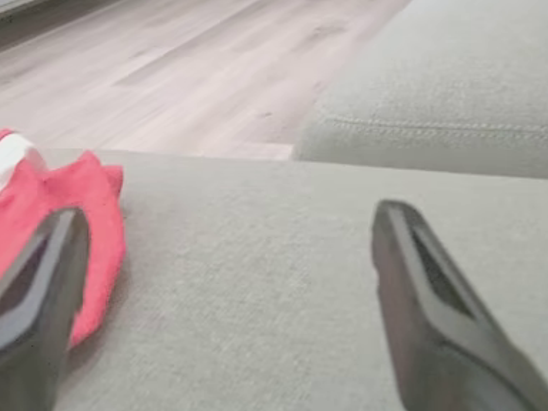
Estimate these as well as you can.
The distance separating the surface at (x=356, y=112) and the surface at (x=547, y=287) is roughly 14.0 inches.
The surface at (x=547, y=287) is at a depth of 12.0 inches.
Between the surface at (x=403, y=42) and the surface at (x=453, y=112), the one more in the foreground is the surface at (x=453, y=112).
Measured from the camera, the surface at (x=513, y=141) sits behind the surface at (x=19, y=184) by 7.8 inches.
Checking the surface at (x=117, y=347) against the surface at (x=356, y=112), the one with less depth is the surface at (x=117, y=347).
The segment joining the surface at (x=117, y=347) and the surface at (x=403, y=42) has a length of 20.7 inches.
